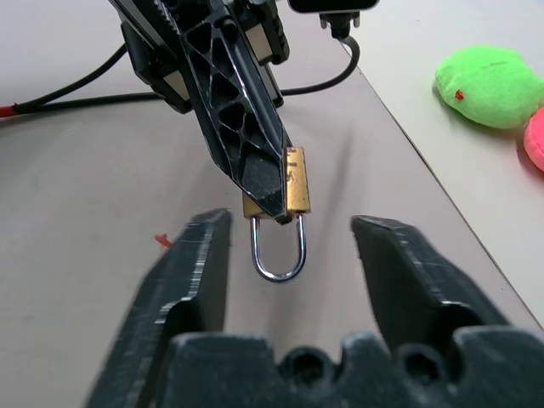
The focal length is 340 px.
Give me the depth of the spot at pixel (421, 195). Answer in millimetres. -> 251 millimetres
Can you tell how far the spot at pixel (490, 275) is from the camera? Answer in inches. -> 8.7 inches
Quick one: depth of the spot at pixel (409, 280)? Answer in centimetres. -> 7.0 centimetres
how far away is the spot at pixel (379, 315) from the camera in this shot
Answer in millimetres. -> 85 millimetres
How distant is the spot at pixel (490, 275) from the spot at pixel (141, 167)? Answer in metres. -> 0.251 metres
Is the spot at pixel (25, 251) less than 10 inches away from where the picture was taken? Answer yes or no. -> yes
